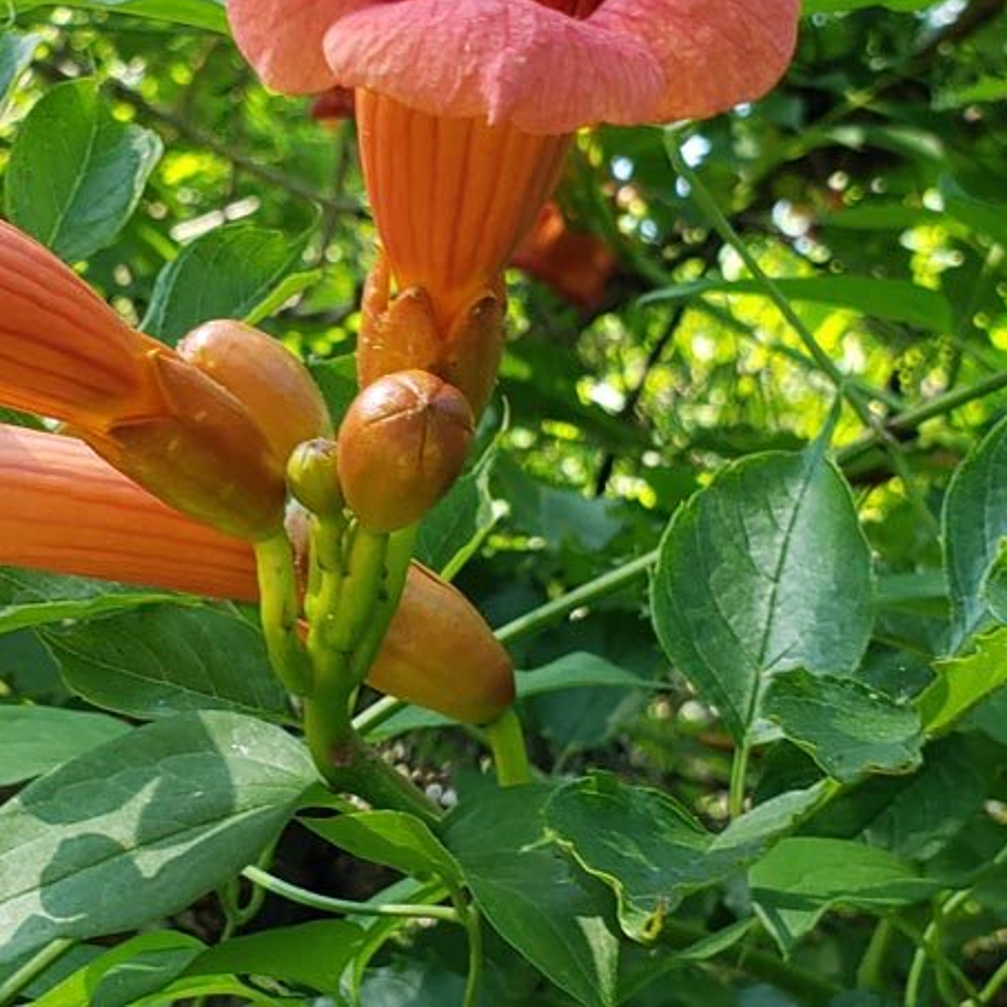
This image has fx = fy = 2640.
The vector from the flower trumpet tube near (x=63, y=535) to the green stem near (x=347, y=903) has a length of 2 inches.
